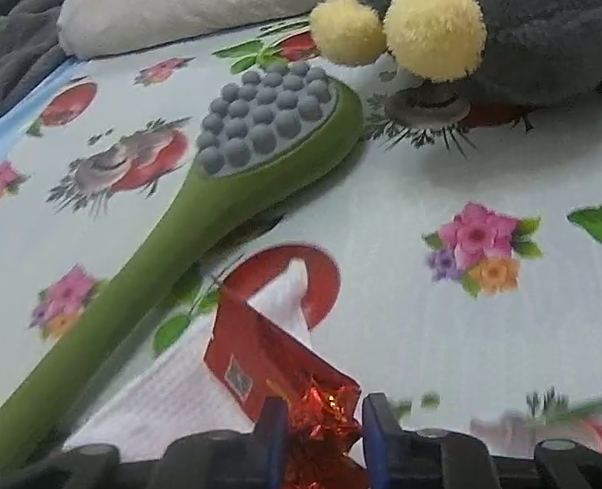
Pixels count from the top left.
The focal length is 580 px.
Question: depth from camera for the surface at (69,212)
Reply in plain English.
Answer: The estimated depth of the surface at (69,212) from the camera is 41.3 centimetres.

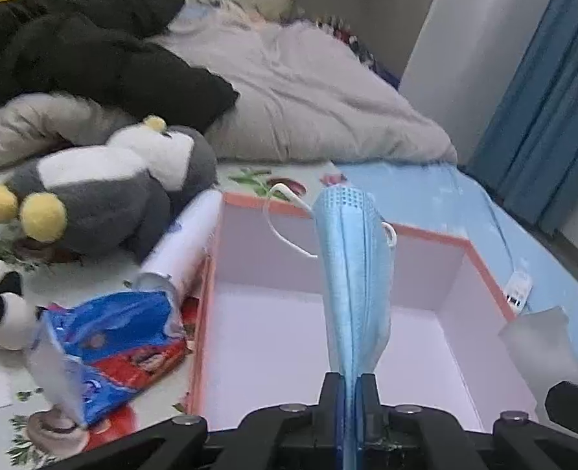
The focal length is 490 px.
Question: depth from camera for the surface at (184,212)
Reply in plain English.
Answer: The estimated depth of the surface at (184,212) from the camera is 59.3 centimetres.

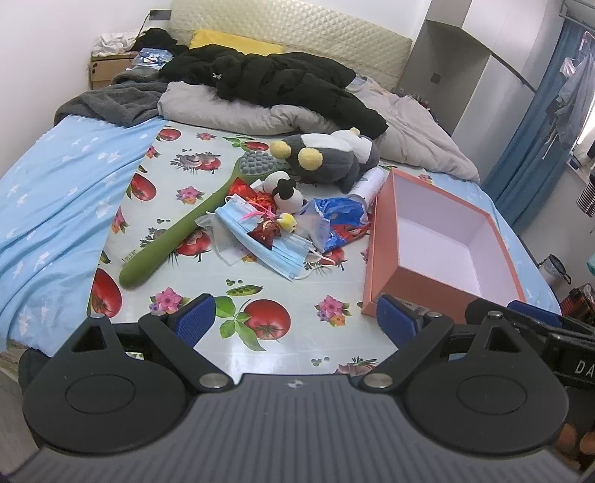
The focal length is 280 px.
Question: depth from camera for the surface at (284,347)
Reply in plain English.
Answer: The estimated depth of the surface at (284,347) from the camera is 36.4 centimetres.

